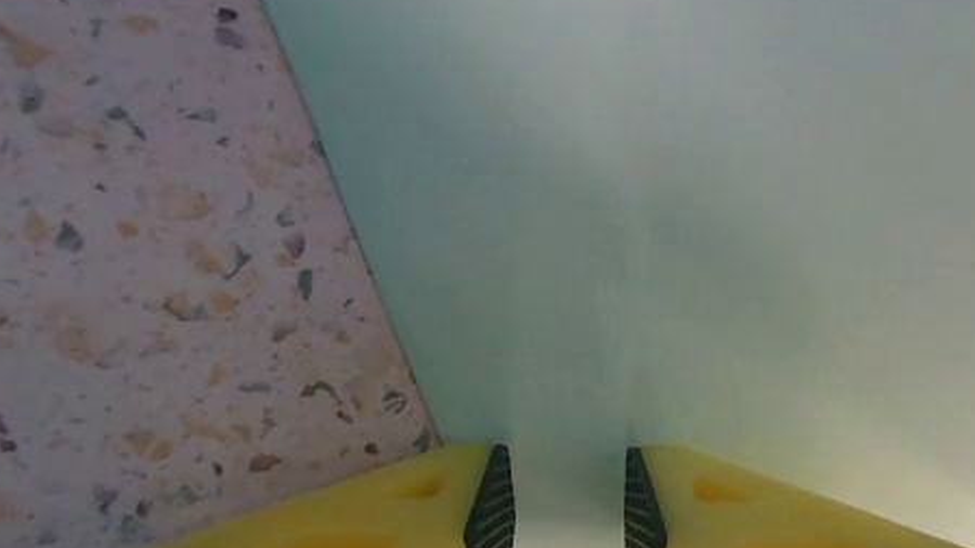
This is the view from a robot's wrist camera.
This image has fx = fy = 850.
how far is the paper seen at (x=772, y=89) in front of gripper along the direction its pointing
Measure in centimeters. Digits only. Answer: 2.4
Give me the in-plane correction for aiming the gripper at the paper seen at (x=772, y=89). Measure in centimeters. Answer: 2.3 to the right and 3.7 up
